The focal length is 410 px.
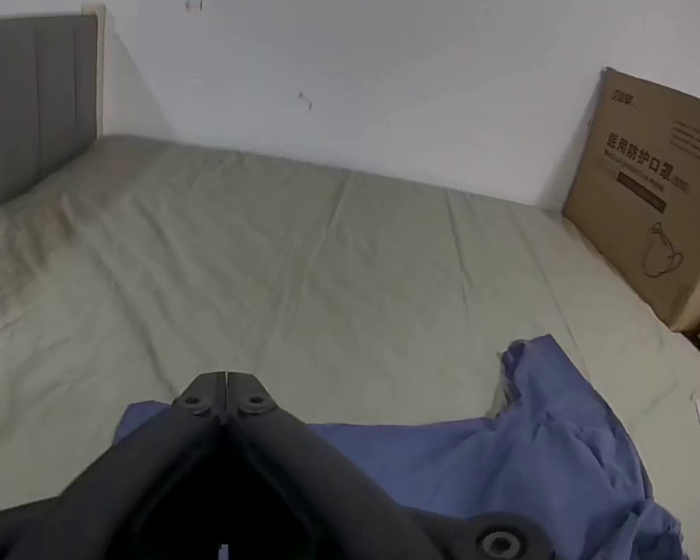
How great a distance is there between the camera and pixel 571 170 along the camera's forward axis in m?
1.235

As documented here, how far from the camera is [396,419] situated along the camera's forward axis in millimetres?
457

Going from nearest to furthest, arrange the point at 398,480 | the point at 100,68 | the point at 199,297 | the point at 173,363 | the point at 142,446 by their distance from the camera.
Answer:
the point at 142,446 → the point at 398,480 → the point at 173,363 → the point at 199,297 → the point at 100,68

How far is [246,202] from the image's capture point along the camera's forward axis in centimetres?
79.2

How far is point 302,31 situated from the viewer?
2.990ft

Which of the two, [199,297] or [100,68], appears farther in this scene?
[100,68]

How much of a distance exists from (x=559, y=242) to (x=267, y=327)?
88.9cm

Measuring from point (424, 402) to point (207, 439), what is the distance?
43.9cm

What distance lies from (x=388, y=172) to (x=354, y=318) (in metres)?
0.693

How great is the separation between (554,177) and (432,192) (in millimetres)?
477

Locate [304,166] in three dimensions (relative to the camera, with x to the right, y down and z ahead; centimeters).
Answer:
(-11.6, -30.0, 104.5)

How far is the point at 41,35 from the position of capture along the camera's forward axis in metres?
0.530

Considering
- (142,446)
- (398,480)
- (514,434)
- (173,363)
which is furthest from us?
(514,434)

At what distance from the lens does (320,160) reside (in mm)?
1120

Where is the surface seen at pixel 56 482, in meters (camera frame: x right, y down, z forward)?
(-0.233, 0.195, 0.264)

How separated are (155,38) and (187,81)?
155 millimetres

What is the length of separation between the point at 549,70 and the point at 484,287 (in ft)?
2.508

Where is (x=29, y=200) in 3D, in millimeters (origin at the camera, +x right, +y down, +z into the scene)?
(-596, -132, 581)

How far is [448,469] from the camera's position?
1.358 feet

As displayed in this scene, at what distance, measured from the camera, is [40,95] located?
59.1cm

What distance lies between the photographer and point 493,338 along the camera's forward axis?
630mm

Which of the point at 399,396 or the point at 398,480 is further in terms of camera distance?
the point at 399,396
